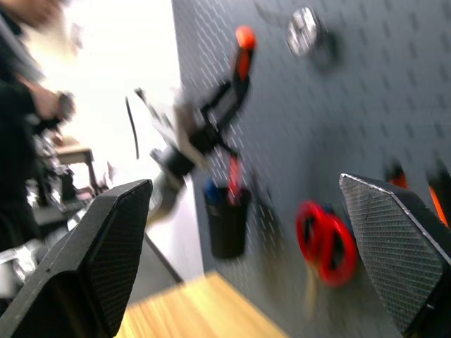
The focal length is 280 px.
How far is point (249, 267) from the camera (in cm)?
62.2
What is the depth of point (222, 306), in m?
0.591
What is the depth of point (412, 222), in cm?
6.7
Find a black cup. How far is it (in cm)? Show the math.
Position in the image: (221, 241)
Edges: (208, 223), (245, 223)
Size in pixels = 245 - 208 = 37 px
True size: about 6.1 cm
Distance = focal length * true size / size in pixels = 280 * 6.1 / 37 = 46.2 cm
